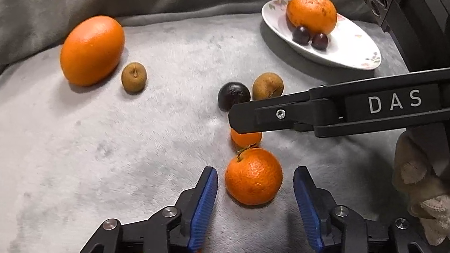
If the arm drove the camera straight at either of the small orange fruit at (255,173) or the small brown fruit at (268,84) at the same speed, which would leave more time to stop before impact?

The small brown fruit

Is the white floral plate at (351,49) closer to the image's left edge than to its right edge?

No

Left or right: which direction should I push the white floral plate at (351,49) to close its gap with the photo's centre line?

Left

